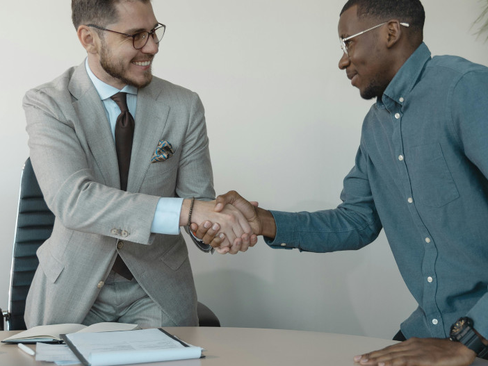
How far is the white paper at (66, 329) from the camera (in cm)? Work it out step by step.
Edge pixels: (2, 340), (139, 328)
Actual size ≈ 33.8 cm
Size in pixels = √((139 − 2)² + (340 − 328)²) = 138 px
Focal length ≈ 630 px
Depth = focal length × actual size ÷ size in pixels = 630 × 33.8 ÷ 138 = 154.3 cm
